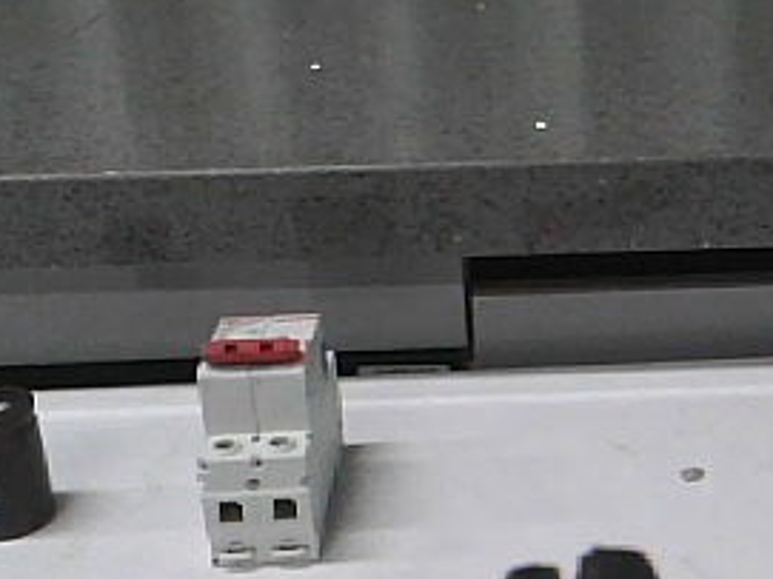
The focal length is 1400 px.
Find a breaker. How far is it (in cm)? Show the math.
Pixel: (269, 460)
Opposite edges: (269, 318), (269, 563)
Size in the image = 563 - 318 = 245 px
Physical size: about 8.2 cm
Distance from the camera = focal length * physical size / size in the image = 1400 * 8.2 / 245 = 46.9 cm
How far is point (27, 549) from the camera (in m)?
0.482
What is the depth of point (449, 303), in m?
0.587
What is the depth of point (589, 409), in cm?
56.3
